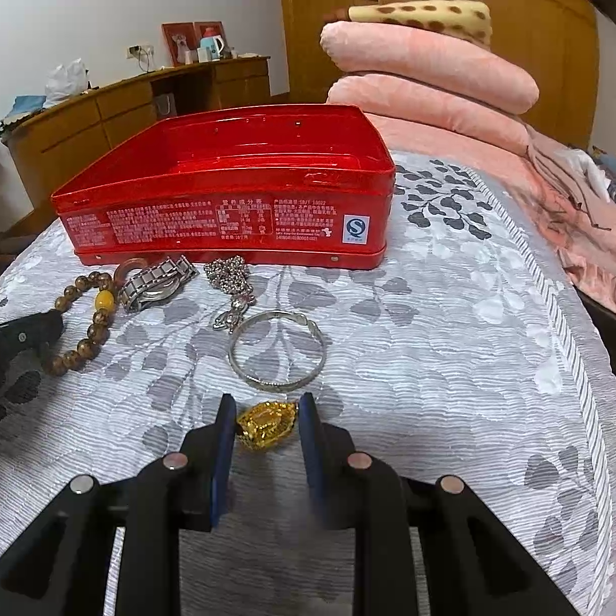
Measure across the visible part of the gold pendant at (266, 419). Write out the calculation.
Real span ≈ 1.8 cm
Edges: (258, 403), (279, 442)
Span in the image = √((279 - 258)² + (442 - 403)²) = 44 px
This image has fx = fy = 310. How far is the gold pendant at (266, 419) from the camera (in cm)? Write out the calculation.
Depth = focal length × real span / span in the image = 310 × 1.8 / 44 = 12.7 cm
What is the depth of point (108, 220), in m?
0.187
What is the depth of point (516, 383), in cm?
12.6
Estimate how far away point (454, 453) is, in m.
0.110
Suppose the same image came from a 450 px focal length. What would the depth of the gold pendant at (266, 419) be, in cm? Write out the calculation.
Depth = focal length × real span / span in the image = 450 × 1.8 / 44 = 18.4 cm
